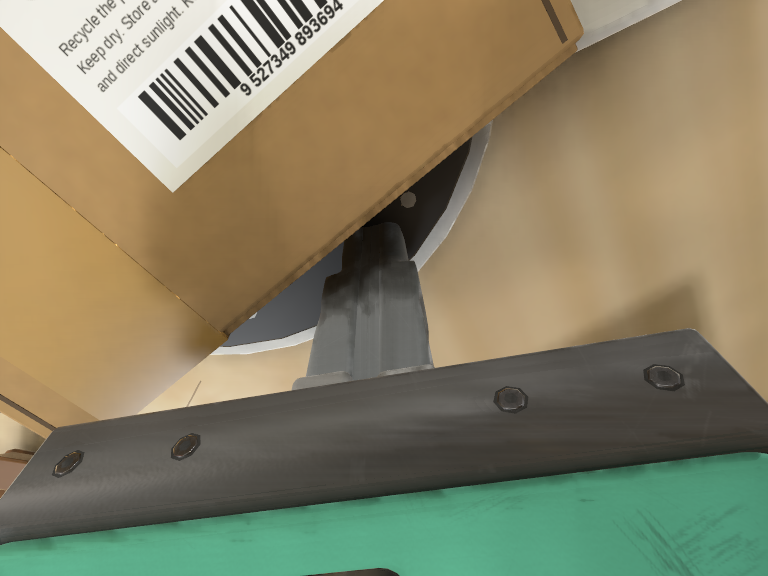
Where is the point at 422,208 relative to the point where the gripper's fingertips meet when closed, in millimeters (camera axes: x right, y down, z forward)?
(17, -15, -1)

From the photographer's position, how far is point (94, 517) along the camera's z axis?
5.7 cm

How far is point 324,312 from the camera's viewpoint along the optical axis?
0.355ft

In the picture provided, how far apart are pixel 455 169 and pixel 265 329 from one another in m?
0.095

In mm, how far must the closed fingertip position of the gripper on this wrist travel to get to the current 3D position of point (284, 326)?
49

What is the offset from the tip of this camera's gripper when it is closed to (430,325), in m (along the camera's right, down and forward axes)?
(0.026, 0.034, 0.059)

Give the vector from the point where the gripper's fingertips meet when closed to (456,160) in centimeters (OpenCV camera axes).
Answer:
(2.8, -3.1, -0.7)

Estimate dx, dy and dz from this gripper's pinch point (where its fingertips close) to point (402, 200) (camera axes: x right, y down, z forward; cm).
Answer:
(0.9, -1.7, -0.4)

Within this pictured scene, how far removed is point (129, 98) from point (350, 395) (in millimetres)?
70

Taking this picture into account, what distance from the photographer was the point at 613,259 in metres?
0.211

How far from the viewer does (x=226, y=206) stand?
8.8 centimetres

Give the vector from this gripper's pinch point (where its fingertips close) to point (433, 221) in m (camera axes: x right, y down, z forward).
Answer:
(0.021, -0.010, 0.001)

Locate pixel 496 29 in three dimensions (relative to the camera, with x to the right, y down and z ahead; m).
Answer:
(0.023, -0.052, 0.082)

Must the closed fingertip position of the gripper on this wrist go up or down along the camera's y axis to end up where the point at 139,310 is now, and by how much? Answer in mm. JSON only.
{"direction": "down", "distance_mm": 20}

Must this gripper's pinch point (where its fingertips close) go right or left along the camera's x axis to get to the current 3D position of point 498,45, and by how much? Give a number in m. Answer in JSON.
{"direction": "right", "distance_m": 0.026}

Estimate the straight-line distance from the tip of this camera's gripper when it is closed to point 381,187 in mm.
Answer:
62

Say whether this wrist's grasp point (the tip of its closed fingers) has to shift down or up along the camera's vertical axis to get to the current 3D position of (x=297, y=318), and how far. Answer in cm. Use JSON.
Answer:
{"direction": "down", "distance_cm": 2.7}

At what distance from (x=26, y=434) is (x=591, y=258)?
0.299 meters

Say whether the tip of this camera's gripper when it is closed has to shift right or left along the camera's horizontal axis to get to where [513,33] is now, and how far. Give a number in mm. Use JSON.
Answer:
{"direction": "right", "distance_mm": 28}

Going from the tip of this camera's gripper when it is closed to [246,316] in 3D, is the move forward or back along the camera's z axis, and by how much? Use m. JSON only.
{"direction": "back", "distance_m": 0.052}
